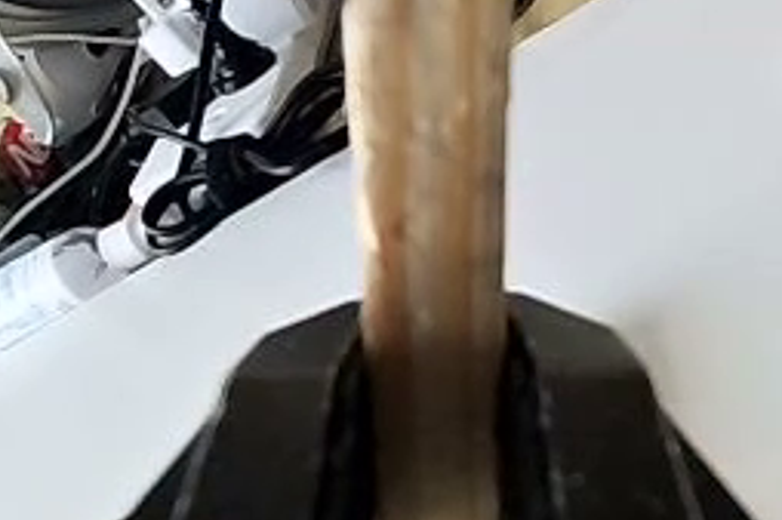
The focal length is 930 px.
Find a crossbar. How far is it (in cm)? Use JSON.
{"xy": [423, 84], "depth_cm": 7.6}
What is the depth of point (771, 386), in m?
0.185
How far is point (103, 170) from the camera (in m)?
0.534
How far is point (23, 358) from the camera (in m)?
0.428
